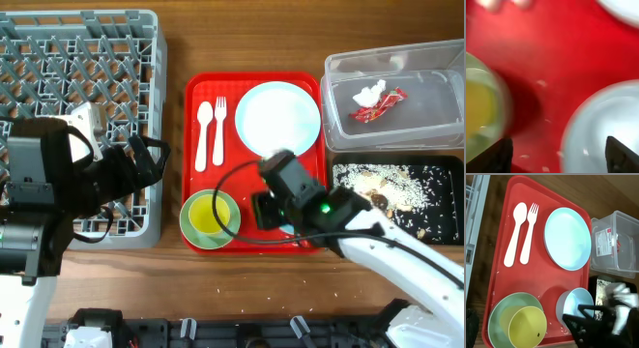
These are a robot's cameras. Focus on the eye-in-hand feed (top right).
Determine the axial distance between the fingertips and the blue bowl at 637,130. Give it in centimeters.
5.1 centimeters
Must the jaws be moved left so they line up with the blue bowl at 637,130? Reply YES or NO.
NO
